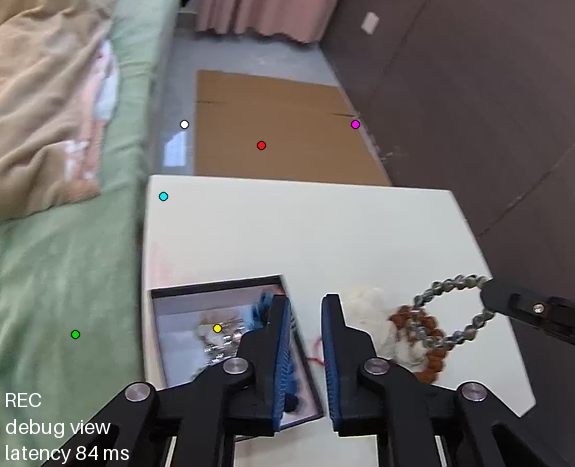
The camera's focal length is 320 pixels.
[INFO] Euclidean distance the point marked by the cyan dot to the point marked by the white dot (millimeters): 805
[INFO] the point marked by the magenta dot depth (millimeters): 1294
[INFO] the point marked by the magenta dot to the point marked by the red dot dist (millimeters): 472
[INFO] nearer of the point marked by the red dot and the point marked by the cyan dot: point marked by the cyan dot
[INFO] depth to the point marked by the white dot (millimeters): 1023
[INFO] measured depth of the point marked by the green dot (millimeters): 226
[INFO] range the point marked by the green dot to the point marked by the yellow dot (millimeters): 133
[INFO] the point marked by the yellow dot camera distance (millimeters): 267
